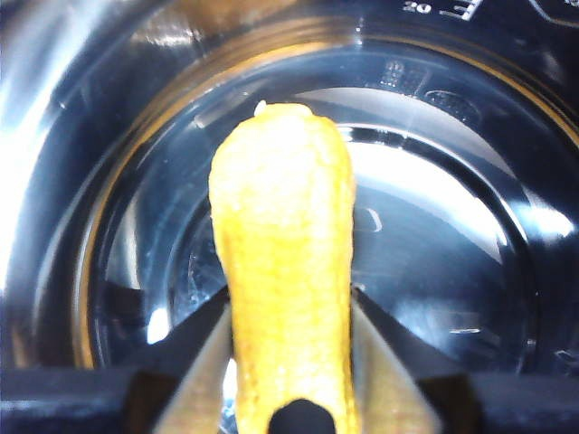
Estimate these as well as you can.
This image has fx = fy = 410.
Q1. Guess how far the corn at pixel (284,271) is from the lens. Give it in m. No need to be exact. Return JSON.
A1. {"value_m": 0.10}

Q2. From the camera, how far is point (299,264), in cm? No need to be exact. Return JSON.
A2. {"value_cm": 10}

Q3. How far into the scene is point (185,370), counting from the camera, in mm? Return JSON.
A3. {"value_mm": 78}

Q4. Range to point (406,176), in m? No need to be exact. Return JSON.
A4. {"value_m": 0.17}

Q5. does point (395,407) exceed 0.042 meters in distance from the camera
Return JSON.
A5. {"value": true}

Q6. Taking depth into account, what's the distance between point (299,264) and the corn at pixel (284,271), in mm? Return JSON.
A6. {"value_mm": 4}

